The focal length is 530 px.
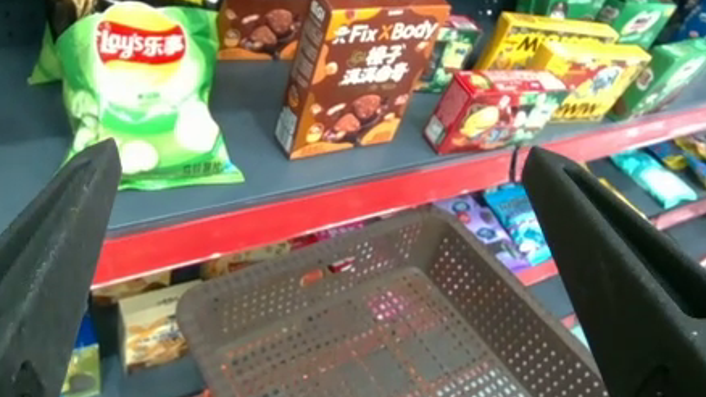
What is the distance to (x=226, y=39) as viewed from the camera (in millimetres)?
627

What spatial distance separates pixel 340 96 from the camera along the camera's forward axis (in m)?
0.516

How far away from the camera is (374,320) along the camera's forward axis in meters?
0.633

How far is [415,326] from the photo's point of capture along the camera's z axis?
0.644 m

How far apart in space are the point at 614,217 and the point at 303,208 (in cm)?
43.5

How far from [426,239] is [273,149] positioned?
23.5 cm

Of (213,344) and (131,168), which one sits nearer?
(131,168)

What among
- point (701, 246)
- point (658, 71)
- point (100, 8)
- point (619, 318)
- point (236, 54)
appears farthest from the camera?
point (701, 246)

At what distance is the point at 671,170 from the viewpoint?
165.6cm

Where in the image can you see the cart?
[421,338]

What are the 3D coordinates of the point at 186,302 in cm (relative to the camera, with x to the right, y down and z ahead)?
(-15.5, 9.6, 47.9)

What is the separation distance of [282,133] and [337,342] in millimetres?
240

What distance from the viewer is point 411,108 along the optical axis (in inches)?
27.24

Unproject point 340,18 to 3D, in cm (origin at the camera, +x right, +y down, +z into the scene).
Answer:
(-1.1, -15.2, 44.3)

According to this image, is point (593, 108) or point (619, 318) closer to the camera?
point (619, 318)

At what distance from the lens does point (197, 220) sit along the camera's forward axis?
1.530 feet

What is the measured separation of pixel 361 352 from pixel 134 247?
11.16 inches

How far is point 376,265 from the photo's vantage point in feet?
2.151
